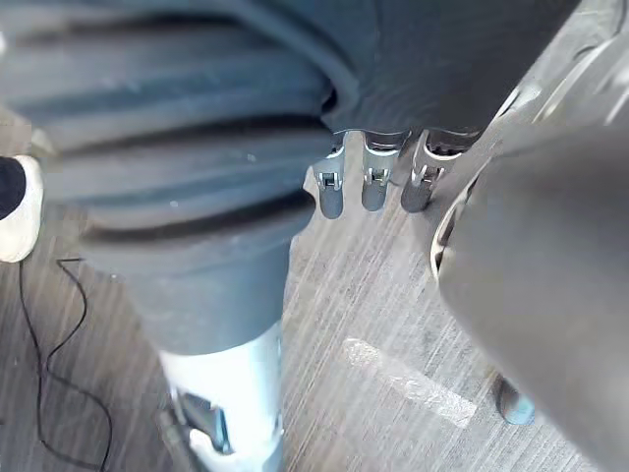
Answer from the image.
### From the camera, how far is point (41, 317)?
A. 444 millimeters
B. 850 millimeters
B.

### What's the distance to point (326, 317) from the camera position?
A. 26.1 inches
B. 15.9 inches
A.

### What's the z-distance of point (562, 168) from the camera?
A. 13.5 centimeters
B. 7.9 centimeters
A.

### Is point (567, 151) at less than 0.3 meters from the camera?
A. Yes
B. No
A.

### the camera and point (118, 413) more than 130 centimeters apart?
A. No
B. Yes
A.

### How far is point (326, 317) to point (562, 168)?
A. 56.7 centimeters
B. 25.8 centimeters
A.

